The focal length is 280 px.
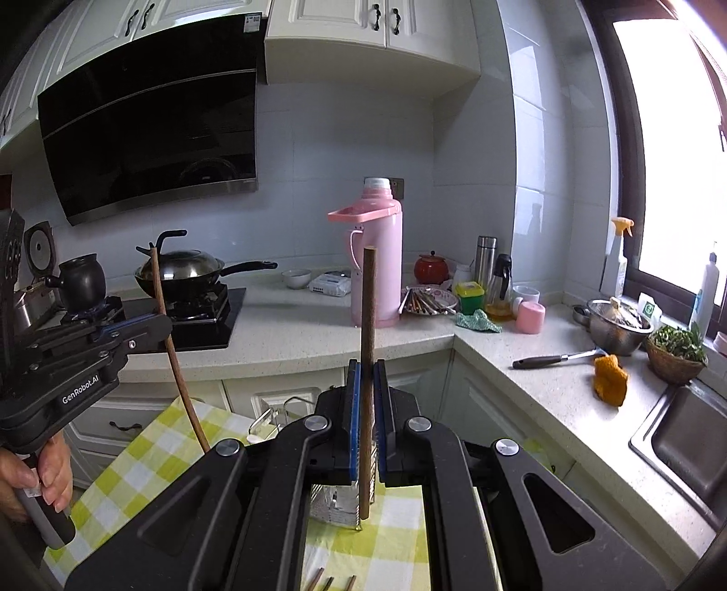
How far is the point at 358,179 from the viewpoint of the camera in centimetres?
107.8

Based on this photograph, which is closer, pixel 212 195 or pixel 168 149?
pixel 168 149

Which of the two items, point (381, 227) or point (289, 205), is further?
point (289, 205)

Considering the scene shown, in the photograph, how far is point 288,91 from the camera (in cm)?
86.5

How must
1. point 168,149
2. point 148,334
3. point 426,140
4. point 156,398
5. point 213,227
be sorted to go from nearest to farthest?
1. point 148,334
2. point 156,398
3. point 168,149
4. point 213,227
5. point 426,140

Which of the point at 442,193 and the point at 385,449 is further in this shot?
the point at 442,193

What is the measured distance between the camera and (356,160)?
104.6 cm

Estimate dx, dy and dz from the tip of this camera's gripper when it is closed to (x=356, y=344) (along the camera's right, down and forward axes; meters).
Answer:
(-0.022, 0.066, 0.514)

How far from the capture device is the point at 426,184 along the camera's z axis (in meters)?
1.160

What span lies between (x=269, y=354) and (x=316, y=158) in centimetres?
79.9

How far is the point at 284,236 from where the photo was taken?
1.076 meters

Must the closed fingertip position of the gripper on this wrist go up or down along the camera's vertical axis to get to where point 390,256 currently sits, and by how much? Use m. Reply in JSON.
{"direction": "up", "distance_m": 0.142}

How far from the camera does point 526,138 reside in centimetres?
65.9

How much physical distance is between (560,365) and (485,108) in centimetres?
83.5

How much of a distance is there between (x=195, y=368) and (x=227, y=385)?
0.316 feet

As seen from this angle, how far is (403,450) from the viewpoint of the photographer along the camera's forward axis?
71 mm

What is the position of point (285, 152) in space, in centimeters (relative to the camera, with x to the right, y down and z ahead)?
(-31.6, -57.7, 95.8)

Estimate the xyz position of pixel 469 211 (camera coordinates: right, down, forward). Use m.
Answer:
(0.379, -0.323, 0.940)

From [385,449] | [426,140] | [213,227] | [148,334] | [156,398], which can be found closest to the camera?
[385,449]

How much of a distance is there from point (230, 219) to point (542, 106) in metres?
1.236

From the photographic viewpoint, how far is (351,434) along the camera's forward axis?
0.077 metres

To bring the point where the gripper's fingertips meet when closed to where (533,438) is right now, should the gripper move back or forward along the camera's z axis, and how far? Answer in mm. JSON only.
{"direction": "forward", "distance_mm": 313}

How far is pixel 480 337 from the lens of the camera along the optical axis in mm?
666

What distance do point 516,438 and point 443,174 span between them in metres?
1.016

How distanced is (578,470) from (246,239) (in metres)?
1.243

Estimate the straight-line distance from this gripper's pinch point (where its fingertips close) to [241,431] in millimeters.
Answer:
486

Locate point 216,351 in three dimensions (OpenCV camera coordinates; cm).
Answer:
(-35.2, 12.0, 58.7)
